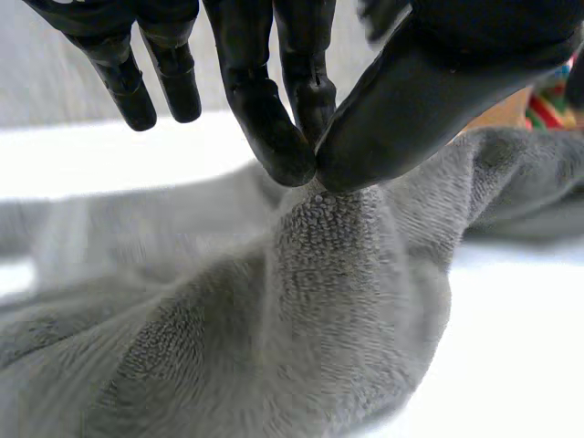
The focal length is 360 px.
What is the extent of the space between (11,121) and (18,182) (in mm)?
269

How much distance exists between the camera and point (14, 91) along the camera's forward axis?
0.571 m

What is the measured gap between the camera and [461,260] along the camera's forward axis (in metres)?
0.274

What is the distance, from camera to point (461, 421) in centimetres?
16.4

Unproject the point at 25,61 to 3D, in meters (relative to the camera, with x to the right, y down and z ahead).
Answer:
(-0.426, -0.255, 0.565)

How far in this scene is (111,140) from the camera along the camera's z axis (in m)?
0.571

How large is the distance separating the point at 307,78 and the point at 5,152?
1.785 feet

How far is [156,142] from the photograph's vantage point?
22.62 inches

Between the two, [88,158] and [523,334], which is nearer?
[523,334]

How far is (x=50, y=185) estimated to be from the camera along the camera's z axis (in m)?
0.392

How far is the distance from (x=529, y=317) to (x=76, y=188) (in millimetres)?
431

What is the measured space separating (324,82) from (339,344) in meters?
0.104

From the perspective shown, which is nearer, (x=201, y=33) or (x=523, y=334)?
(x=523, y=334)

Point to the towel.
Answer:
(301, 309)

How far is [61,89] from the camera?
1.995 ft

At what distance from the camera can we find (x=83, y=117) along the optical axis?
2.111ft

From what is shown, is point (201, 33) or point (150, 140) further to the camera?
point (201, 33)

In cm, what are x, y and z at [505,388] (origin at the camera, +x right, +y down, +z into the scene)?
(10.8, 8.5, 18.0)
